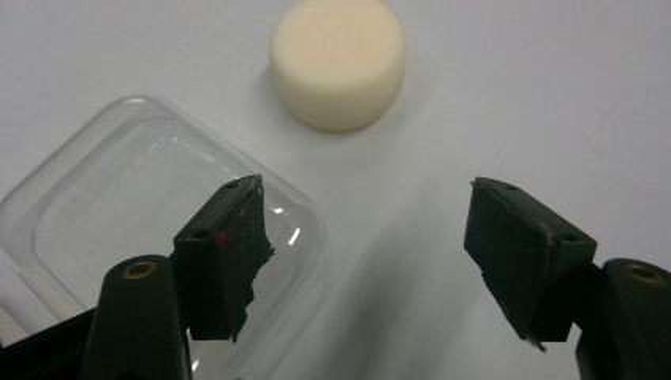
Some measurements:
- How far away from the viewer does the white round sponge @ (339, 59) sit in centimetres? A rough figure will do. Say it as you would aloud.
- Fifteen centimetres.
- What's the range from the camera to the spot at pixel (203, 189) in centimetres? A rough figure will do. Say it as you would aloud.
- Seventeen centimetres.
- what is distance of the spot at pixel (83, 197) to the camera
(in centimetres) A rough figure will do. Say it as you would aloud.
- Seventeen centimetres.
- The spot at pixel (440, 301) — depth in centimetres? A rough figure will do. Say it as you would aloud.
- Fourteen centimetres.
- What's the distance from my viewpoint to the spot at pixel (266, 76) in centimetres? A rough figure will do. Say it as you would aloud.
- Twenty centimetres.
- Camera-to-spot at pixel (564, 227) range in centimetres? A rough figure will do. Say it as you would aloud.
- Seven centimetres.
